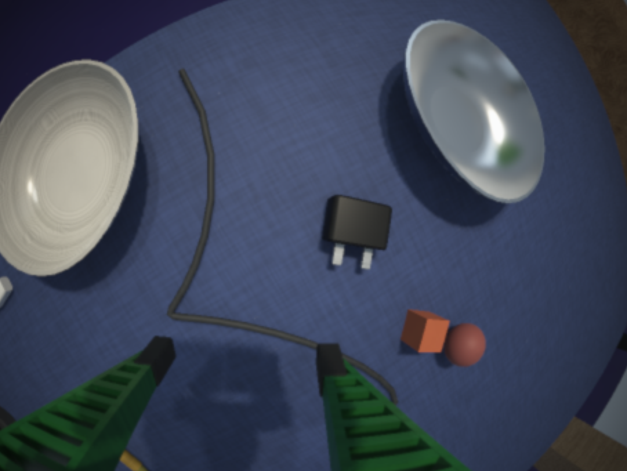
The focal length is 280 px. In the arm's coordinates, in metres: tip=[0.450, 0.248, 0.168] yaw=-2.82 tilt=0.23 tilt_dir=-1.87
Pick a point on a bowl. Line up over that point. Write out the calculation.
Bowl: pixel (60, 166)
Where the gripper would land: (247, 292)
Error right in the image ≈ -0.160 m
Error up in the image ≈ 0.101 m
Image right, in the arm's axes = (cos(yaw), sin(yaw)) = (cos(-2.82), sin(-2.82)) = (-0.949, -0.316)
Image up, in the arm's axes = (-sin(yaw), cos(yaw)) = (0.316, -0.949)
Move = error right × image right + error up × image up = -0.160 × (-0.949, -0.316) + 0.101 × (0.316, -0.949) = (0.184, -0.045) m
New position = tip + move = (0.450, 0.248) + (0.184, -0.045) = (0.634, 0.203) m
Distance to move = √(0.184² + (-0.045)²) = 0.189 m
Lined up before moving (within 0.02 m)? 0.189 ≥ 0.02, so no
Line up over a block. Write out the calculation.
Block: pixel (424, 330)
Where the gripper would land: (247, 292)
Error right in the image ≈ 0.129 m
Error up in the image ≈ -0.027 m
Image right, in the arm's axes = (cos(yaw), sin(yaw)) = (cos(-2.82), sin(-2.82)) = (-0.949, -0.316)
Image up, in the arm's axes = (-sin(yaw), cos(yaw)) = (0.316, -0.949)
Move = error right × image right + error up × image up = 0.129 × (-0.949, -0.316) + (-0.027) × (0.316, -0.949) = (-0.131, -0.015) m
New position = tip + move = (0.450, 0.248) + (-0.131, -0.015) = (0.319, 0.233) m
Distance to move = √((-0.131)² + (-0.015)²) = 0.132 m
Lined up before moving (within 0.02 m)? 0.132 ≥ 0.02, so no
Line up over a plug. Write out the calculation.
Plug: pixel (357, 227)
Where the gripper would land: (247, 292)
Error right in the image ≈ 0.073 m
Error up in the image ≈ 0.047 m
Image right, in the arm's axes = (cos(yaw), sin(yaw)) = (cos(-2.82), sin(-2.82)) = (-0.949, -0.316)
Image up, in the arm's axes = (-sin(yaw), cos(yaw)) = (0.316, -0.949)
Move = error right × image right + error up × image up = 0.073 × (-0.949, -0.316) + 0.047 × (0.316, -0.949) = (-0.054, -0.068) m
New position = tip + move = (0.450, 0.248) + (-0.054, -0.068) = (0.396, 0.180) m
Distance to move = √((-0.054)² + (-0.068)²) = 0.087 m
Lined up before moving (within 0.02 m)? 0.087 ≥ 0.02, so no
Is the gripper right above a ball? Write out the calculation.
Ball: pixel (464, 344)
Where the gripper would land: (247, 292)
Error right in the image ≈ 0.173 m
Error up in the image ≈ -0.044 m
Image right, in the arm's axes = (cos(yaw), sin(yaw)) = (cos(-2.82), sin(-2.82)) = (-0.949, -0.316)
Image up, in the arm's axes = (-sin(yaw), cos(yaw)) = (0.316, -0.949)
Move = error right × image right + error up × image up = 0.173 × (-0.949, -0.316) + (-0.044) × (0.316, -0.949) = (-0.178, -0.013) m
New position = tip + move = (0.450, 0.248) + (-0.178, -0.013) = (0.272, 0.235) m
Distance to move = √((-0.178)² + (-0.013)²) = 0.178 m
Lined up (within 0.02 m)? 0.178 ≥ 0.02, so no
